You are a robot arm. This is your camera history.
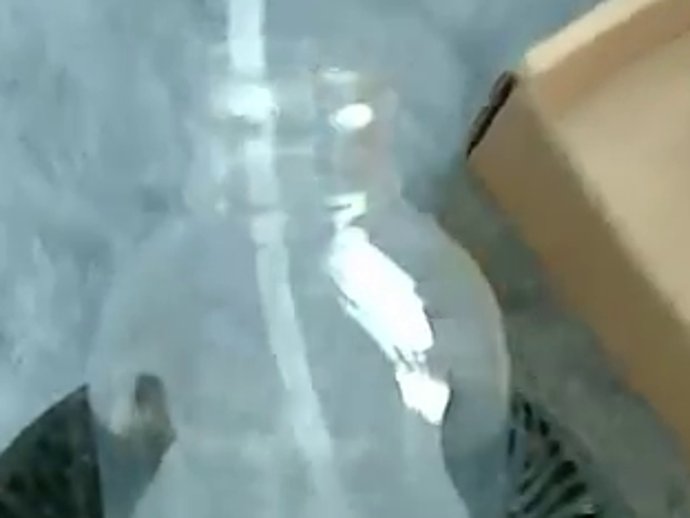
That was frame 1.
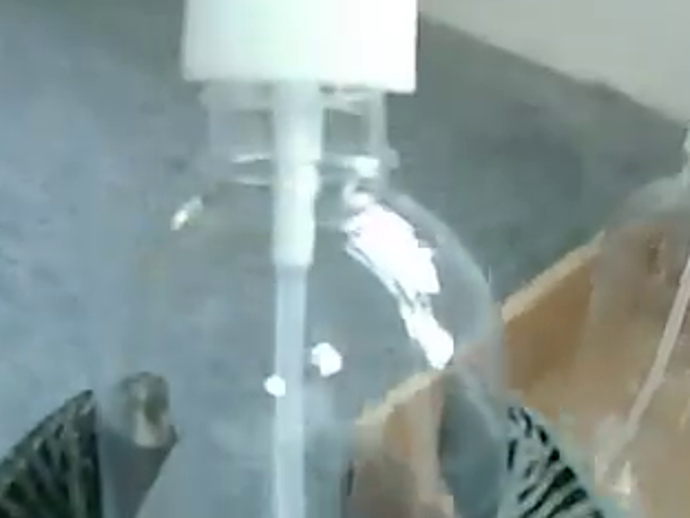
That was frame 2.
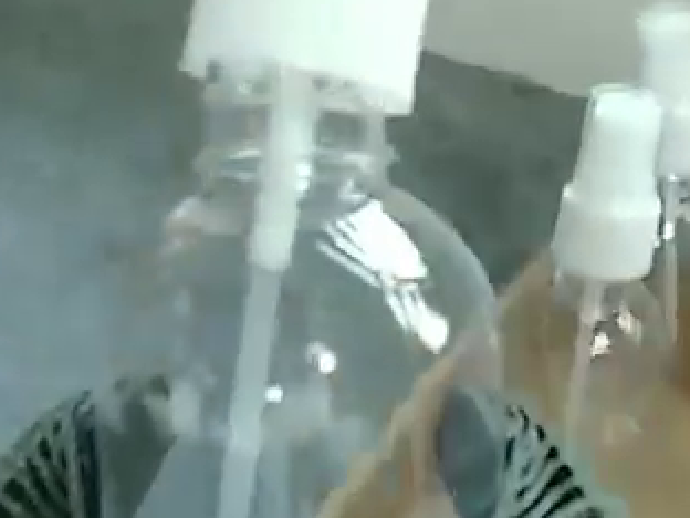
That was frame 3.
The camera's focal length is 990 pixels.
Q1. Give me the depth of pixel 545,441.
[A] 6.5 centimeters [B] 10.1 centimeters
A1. [B]

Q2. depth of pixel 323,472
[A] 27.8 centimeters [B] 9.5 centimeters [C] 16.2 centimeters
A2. [B]

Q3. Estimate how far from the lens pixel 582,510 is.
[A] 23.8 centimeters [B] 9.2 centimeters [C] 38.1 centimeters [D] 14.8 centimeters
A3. [B]

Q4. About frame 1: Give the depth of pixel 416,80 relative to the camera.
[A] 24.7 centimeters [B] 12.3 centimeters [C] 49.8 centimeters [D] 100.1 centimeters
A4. [A]

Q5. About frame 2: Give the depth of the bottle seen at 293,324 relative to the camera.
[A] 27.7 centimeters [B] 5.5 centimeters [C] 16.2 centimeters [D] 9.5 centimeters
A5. [D]

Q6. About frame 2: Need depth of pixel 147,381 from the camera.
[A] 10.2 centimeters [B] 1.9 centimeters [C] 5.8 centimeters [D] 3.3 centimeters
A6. [A]

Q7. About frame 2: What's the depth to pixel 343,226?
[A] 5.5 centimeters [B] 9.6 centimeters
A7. [B]

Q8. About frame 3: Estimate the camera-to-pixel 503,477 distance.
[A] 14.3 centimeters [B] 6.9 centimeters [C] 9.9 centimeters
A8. [C]

